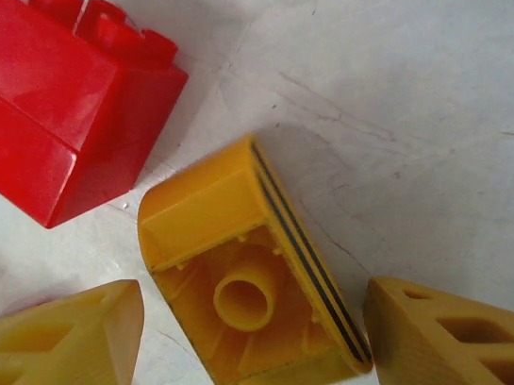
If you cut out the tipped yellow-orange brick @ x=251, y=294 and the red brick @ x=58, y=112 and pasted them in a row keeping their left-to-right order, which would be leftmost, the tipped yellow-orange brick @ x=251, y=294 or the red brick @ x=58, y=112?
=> The red brick.
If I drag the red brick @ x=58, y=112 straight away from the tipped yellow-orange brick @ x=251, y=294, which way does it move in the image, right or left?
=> Left.
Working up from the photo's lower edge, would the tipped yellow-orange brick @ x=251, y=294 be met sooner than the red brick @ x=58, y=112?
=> Yes.
